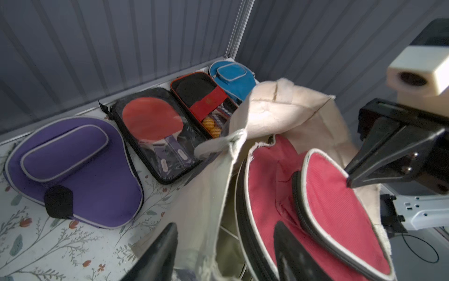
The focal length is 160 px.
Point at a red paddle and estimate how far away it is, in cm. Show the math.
Position in the image: (152, 120)
Endpoints: (136, 98), (185, 166)
Size in the image = sqrt((185 - 136)^2 + (166 - 98)^2) = 84 px
Actual size ≈ 24.2 cm
Depth = focal length * actual size / size in the image = 160 * 24.2 / 84 = 46.1 cm
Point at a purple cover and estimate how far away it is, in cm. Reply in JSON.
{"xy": [102, 182], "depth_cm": 34.9}
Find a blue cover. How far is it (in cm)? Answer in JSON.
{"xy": [233, 76], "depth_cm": 64.3}
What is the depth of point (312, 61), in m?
0.620
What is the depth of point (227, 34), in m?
0.713
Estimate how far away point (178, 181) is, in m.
0.411
